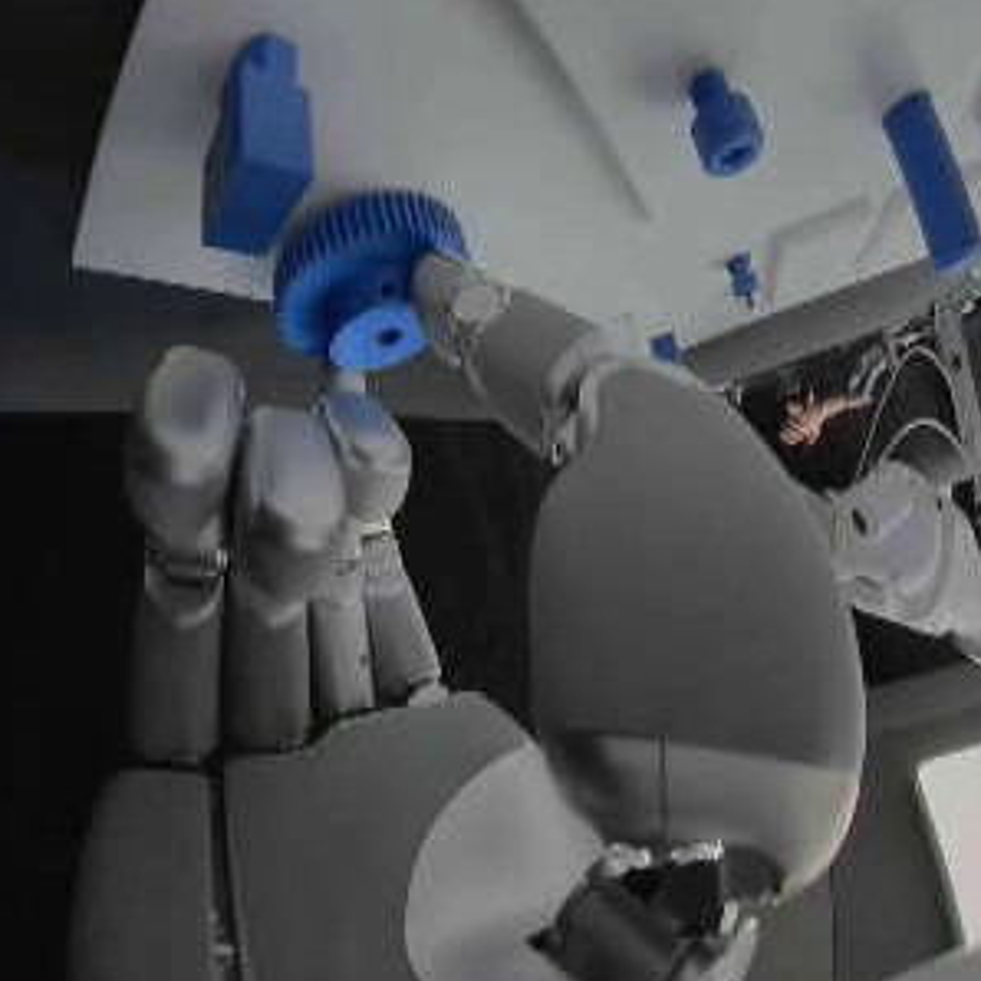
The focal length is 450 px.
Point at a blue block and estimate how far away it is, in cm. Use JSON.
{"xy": [261, 156], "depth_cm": 5.6}
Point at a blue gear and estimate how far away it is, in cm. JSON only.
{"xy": [344, 288], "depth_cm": 12.3}
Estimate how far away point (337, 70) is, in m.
0.07
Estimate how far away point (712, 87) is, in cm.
6.5
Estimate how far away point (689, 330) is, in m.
0.30
